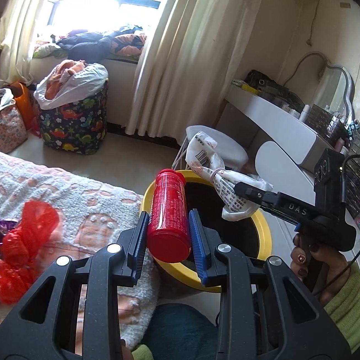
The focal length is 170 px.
**Question:** The red bottle seen at (168, 213) or the surface at (81, 190): which one is nearer the camera? Answer in JSON.
**Answer:** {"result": "red bottle seen at (168, 213)"}

**Question:** Which is the more faraway one, the surface at (293, 189) or the surface at (231, 93)? Answer in JSON.
**Answer:** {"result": "surface at (231, 93)"}

**Question:** Of the two, the surface at (30, 195) and the surface at (172, 69), which is closest to the camera? Answer in JSON.
**Answer:** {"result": "surface at (30, 195)"}

**Question:** Can you tell how far the surface at (294, 177) is from the camera (millimeters)? Answer in JSON.
**Answer:** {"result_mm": 534}

**Question:** Compute the depth of the surface at (116, 79) in camera coordinates. Measure in millimeters. Answer in JSON.
**Answer:** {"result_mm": 1078}

